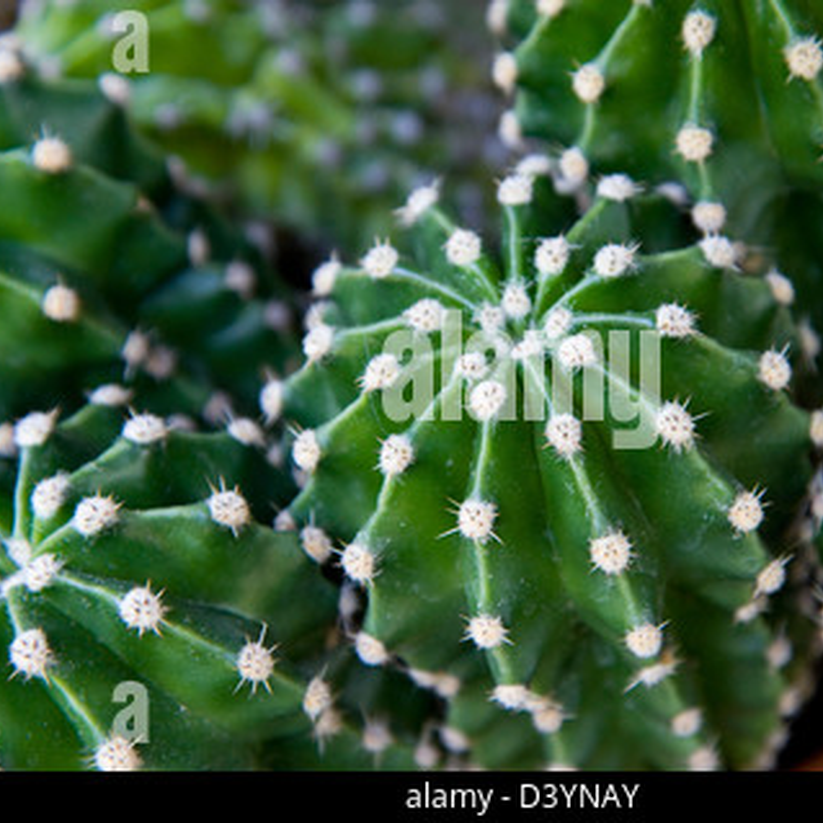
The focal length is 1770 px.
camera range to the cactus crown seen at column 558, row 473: 25.9 cm
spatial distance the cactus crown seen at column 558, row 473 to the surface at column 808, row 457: 5.3 cm
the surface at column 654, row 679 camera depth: 27.6 cm
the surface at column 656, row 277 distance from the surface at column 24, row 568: 10.5 cm
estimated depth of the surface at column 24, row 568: 26.3 cm
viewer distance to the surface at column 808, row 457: 29.2 cm
